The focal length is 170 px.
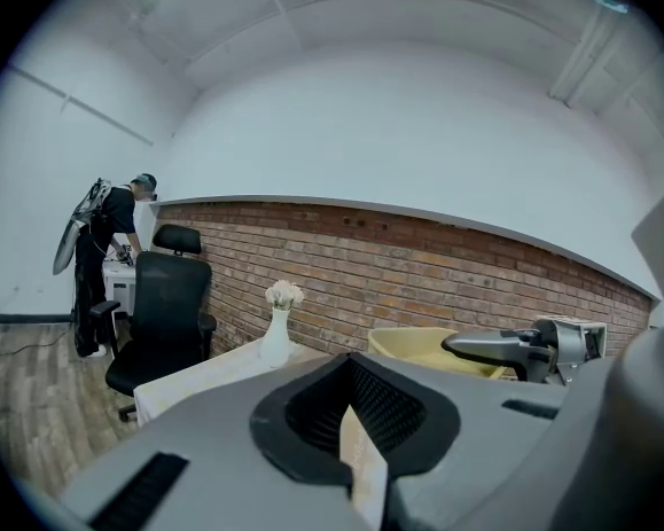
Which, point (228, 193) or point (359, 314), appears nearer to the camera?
point (359, 314)

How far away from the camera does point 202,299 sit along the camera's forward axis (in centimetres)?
105.4

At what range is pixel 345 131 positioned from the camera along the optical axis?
29.83 inches

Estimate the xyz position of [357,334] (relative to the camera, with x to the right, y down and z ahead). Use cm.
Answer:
(12.0, 33.4, 79.6)

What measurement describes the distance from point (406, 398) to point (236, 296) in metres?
1.177

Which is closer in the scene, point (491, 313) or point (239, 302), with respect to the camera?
point (491, 313)

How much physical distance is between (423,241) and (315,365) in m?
0.811

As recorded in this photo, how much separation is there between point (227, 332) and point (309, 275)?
2.356ft

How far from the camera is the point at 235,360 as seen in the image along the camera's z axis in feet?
1.674

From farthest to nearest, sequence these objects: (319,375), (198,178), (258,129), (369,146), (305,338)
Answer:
(198,178), (258,129), (305,338), (369,146), (319,375)

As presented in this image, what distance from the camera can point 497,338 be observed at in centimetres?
11.7

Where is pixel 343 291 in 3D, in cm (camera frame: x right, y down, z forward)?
(5.6, 12.9, 83.8)

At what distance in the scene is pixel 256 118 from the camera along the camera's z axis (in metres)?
0.980

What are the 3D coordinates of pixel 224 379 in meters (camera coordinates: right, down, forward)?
(-0.314, 0.322, 0.403)

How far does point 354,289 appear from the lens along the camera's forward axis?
32.41 inches

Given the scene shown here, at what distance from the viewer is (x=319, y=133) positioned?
0.803 m

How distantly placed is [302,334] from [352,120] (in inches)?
45.59

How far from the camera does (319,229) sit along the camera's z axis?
91.1 centimetres

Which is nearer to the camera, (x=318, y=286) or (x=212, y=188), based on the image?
(x=318, y=286)

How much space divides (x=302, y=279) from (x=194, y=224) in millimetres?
1169

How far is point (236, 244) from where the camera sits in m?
1.078

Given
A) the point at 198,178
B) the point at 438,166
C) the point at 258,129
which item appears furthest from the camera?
the point at 198,178

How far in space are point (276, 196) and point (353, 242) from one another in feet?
1.551
